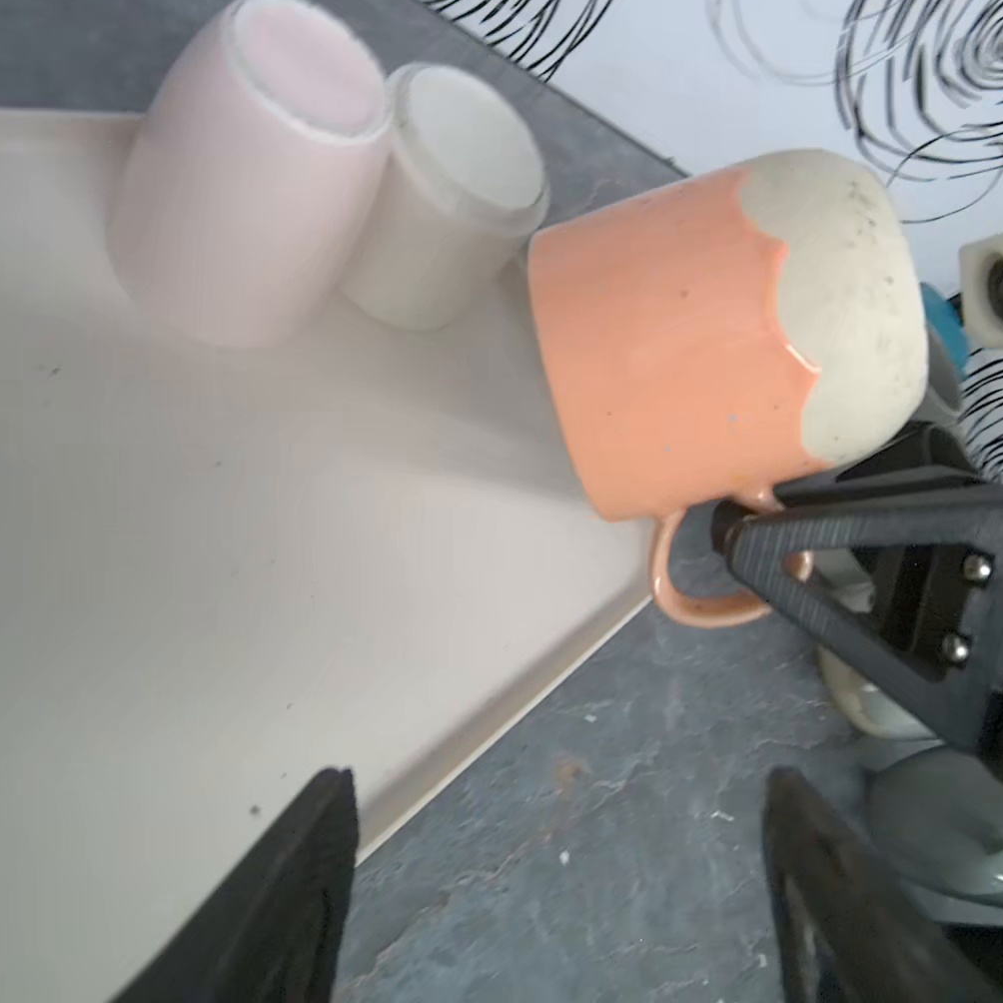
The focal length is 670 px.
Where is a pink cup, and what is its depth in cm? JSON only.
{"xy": [257, 160], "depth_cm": 20.2}
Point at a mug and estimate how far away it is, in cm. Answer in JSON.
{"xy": [729, 318], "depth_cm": 16.7}
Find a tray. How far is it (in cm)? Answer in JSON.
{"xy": [37, 571], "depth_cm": 20.2}
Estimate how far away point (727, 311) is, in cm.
16.7
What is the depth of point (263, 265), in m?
0.233
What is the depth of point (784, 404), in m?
0.171
